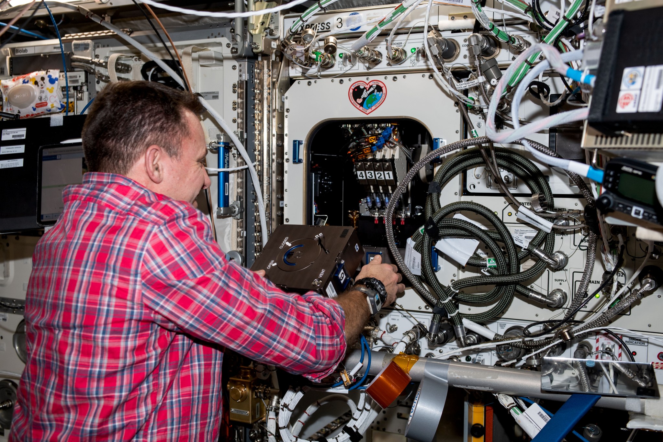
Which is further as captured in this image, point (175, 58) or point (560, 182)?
point (175, 58)

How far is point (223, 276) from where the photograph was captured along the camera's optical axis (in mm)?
1437

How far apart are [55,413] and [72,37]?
237cm

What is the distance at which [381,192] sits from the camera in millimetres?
2623

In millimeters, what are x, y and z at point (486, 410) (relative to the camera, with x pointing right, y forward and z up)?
(714, 2275, -875)

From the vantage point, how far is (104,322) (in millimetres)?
1409

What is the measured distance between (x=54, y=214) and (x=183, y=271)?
5.34ft

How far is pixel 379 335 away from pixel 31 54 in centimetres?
272

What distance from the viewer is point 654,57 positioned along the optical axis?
999 mm

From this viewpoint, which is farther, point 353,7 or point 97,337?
point 353,7

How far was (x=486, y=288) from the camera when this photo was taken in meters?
2.42

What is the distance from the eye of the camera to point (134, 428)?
1.50 meters

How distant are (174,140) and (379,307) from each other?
39.1 inches

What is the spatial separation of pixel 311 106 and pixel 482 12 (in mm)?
962

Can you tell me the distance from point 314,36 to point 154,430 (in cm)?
184

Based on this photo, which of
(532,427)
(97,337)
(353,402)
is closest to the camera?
(97,337)

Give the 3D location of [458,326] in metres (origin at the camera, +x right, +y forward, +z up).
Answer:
(0.60, 2.32, -0.50)

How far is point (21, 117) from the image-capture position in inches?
119

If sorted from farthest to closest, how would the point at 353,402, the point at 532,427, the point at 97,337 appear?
the point at 353,402
the point at 532,427
the point at 97,337

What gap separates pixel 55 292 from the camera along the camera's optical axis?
147 centimetres

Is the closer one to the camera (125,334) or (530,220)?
(125,334)

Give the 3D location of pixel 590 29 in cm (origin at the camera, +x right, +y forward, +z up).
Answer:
(69, 130, 51)

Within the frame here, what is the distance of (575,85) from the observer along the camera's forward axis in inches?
78.6
